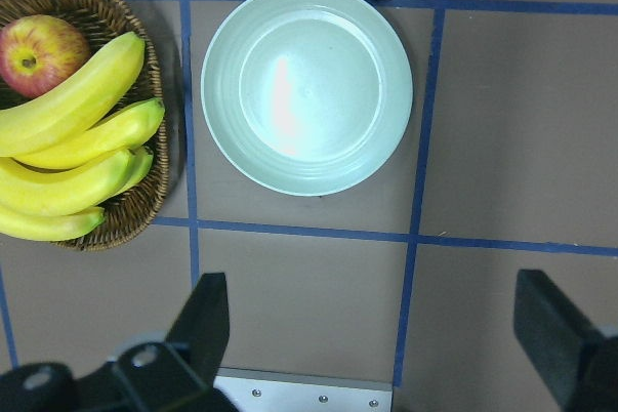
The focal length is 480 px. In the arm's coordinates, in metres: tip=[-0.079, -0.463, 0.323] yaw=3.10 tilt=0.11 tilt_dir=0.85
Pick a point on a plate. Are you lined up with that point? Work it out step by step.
Plate: at (305, 78)
Going straight down, the gripper lands at: (376, 112)
Offset right in the image ≈ -0.067 m
Offset up in the image ≈ 0.032 m
Image right, in the arm's axes = (cos(yaw), sin(yaw)) = (cos(3.10), sin(3.10)) = (-0.999, 0.042)
Image up, in the arm's axes = (-sin(yaw), cos(yaw)) = (-0.042, -0.999)
Move = offset right · image right + offset up · image up = -0.067 · (-0.999, 0.042) + 0.032 · (-0.042, -0.999) = (0.066, -0.035) m
Goal = tip + move = (-0.079, -0.463) + (0.066, -0.035) = (-0.013, -0.498) m
Length of the move = √(0.066² + (-0.035)²) = 0.075 m
Lined up (within 0.02 m)? 0.075 ≥ 0.02, so no
